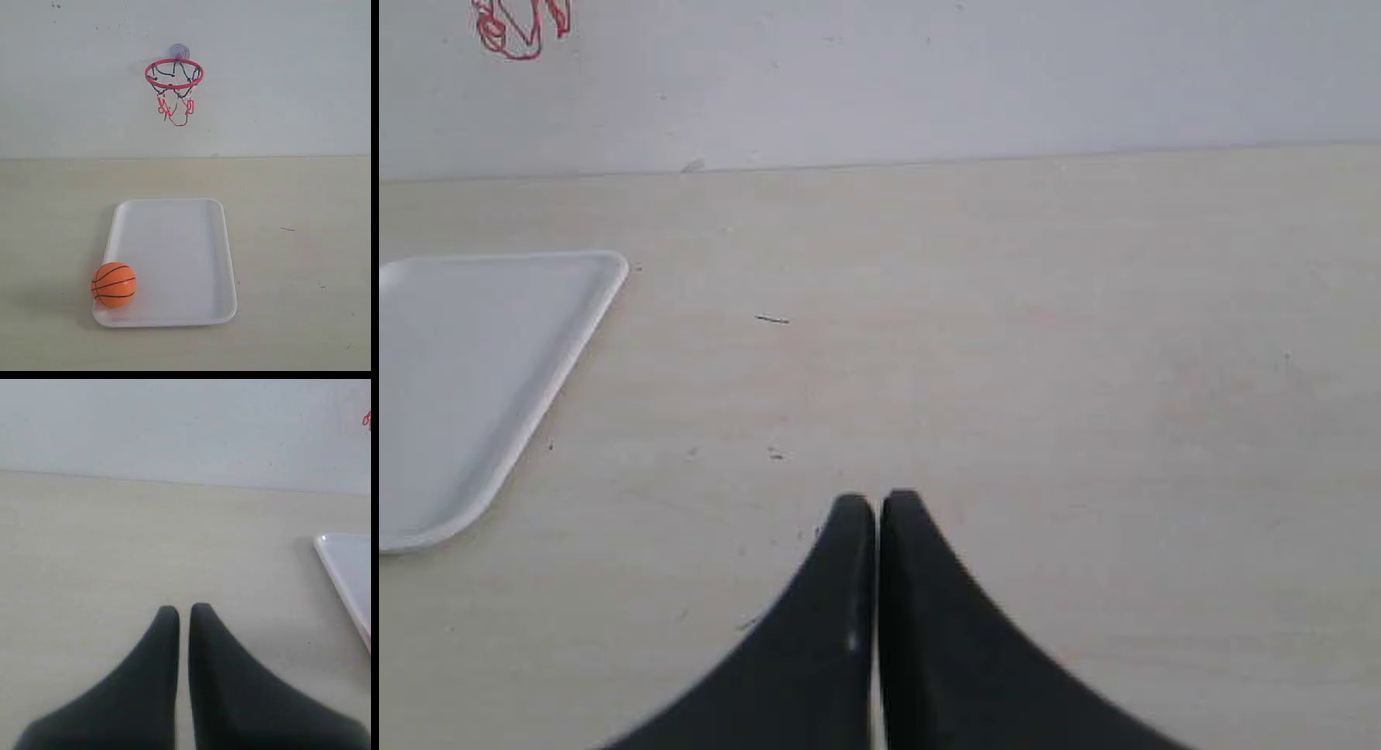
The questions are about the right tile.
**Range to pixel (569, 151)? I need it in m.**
0.680 metres

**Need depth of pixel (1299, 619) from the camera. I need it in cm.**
29.5 centimetres

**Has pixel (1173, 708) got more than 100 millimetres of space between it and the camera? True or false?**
true

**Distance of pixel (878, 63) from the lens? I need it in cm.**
61.8 centimetres

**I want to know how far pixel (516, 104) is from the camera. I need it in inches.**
25.9 inches

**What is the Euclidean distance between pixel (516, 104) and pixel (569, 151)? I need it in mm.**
55 millimetres

